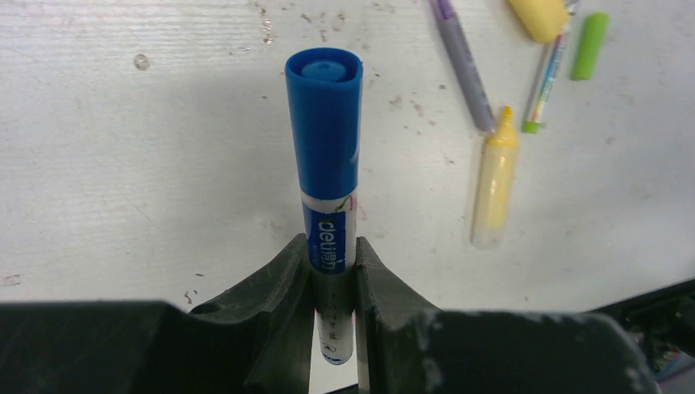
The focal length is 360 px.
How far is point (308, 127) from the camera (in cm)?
7.0
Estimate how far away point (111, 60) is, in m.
0.161
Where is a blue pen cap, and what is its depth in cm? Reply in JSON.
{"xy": [322, 69], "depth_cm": 6.9}
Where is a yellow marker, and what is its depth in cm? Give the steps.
Location: (500, 149)
Endpoints: (484, 248), (507, 107)
Span in the image = √((507 - 484)² + (248 - 107)²) = 143 px
Real span ≈ 10.4 cm
Distance from the camera = focal length × real span / span in the image = 360 × 10.4 / 143 = 26.2 cm
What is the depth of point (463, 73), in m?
0.217
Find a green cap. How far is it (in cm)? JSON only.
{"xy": [597, 20], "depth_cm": 23.7}
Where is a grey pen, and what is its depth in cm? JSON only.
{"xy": [471, 82], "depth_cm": 21.9}
